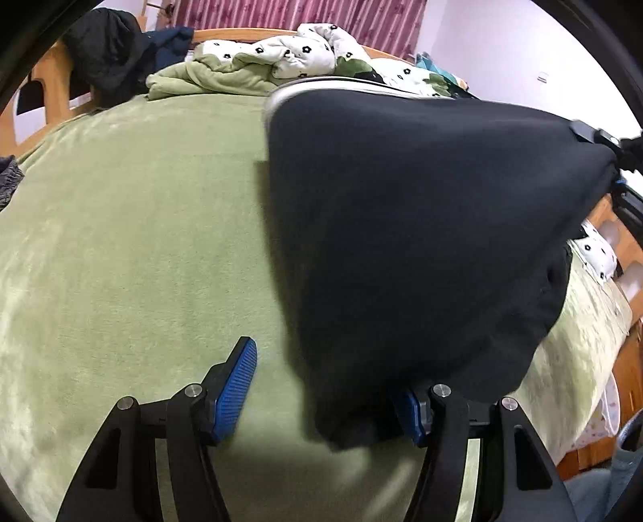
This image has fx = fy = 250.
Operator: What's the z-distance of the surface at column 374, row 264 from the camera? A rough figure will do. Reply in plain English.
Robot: The distance from the camera to the surface at column 374, row 264 comes out to 8 centimeters.
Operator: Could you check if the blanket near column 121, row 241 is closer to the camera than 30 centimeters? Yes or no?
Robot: Yes
